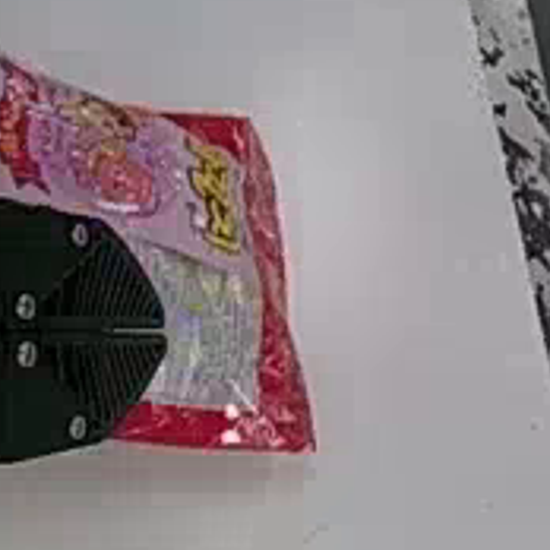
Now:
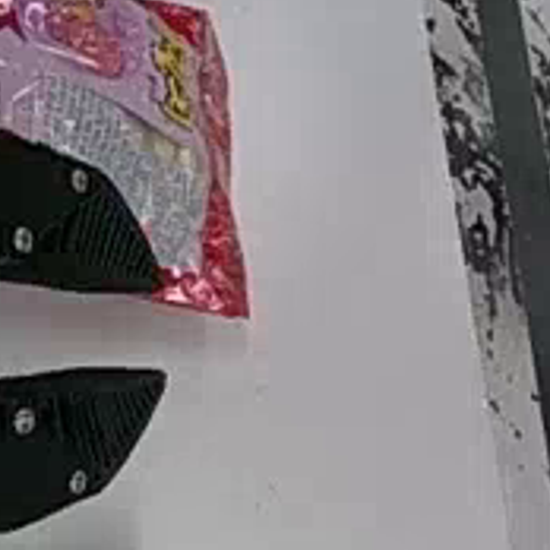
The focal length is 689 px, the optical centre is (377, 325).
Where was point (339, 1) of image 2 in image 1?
[402, 103]
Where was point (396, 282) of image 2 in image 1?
[474, 399]
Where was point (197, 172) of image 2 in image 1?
[248, 298]
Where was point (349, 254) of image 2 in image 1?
[420, 372]
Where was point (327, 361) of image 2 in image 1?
[398, 497]
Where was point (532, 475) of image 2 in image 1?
out of view
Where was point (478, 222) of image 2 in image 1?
out of view
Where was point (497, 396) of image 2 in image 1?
out of view
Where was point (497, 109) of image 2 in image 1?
out of view
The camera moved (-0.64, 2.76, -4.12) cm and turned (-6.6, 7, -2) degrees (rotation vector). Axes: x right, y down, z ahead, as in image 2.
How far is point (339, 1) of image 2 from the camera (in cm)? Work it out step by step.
In image 1: (402, 103)
Lens distortion: small
Corrected for the turn = (402, 103) rotated by (6.6, -7, 2) degrees = (326, 10)
Shift in x = 326 - 339 = -13 px
Pixels from centre = 326 - 377 = -51 px
Depth = (focal length × move right - pixels from centre × move ahead) / shift = (689 × (-0.64) - (-51) × (-4.12)) / (-13) = (-440.96 - 210.12) / (-13) = -651.08 / (-13) = 50.1 cm
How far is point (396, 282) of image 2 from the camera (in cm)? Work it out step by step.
In image 1: (474, 399)
Lens distortion: small
Corrected for the turn = (474, 399) rotated by (6.6, -7, 2) degrees = (388, 321)
Shift in y = 321 - 282 = 39 px
Pixels from centre = 321 - 325 = -4 px
Depth = (focal length × move down - pixels from centre × move ahead) / shift = (689 × 2.76 - (-4) × (-4.12)) / 39 = (1901.64 - 16.48) / 39 = 1885.16 / 39 = 48.3 cm
